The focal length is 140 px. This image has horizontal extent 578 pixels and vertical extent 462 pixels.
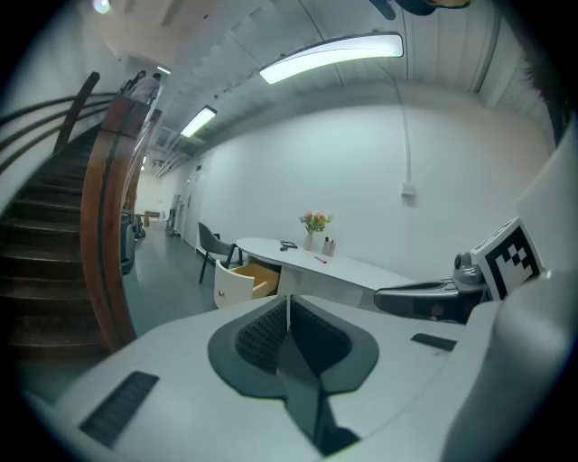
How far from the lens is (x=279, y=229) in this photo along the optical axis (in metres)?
1.42

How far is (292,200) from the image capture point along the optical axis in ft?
4.47

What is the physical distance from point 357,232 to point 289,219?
0.65 metres

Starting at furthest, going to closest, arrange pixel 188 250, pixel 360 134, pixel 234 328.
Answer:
pixel 188 250, pixel 360 134, pixel 234 328

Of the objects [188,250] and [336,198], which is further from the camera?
[188,250]

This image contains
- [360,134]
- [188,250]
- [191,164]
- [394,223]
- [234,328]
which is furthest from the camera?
[191,164]

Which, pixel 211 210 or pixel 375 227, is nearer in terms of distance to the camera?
pixel 375 227

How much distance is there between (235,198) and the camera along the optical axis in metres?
1.90

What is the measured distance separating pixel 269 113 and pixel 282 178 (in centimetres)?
124.5

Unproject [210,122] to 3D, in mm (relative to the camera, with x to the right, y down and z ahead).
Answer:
(-1613, -2211, 2193)

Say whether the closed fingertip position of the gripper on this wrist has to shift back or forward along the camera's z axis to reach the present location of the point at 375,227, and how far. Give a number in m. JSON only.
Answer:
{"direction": "forward", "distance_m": 0.835}

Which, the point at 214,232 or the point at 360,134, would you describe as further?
the point at 214,232

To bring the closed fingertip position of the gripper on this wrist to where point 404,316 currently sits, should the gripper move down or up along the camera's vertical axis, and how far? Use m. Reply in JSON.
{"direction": "down", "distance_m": 0.050}

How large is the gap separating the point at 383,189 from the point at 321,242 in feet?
2.19

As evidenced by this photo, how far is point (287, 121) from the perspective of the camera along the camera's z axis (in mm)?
1500

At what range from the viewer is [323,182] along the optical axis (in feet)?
3.93

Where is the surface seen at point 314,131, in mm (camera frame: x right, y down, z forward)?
(284, -1053, 1287)

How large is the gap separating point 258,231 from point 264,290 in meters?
0.98

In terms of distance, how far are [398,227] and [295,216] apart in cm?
88.9

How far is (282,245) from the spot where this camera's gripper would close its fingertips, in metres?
0.94

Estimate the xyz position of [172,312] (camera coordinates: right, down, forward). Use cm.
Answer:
(-104.0, 76.3, 89.4)

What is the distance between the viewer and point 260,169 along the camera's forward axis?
5.444 ft

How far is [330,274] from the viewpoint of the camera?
58.7 cm

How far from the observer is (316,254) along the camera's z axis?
944mm

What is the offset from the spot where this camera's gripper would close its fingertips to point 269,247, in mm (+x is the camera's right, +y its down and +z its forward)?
(-136, 79, 804)

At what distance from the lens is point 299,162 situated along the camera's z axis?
1356 millimetres

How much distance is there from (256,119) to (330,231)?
2.13 meters
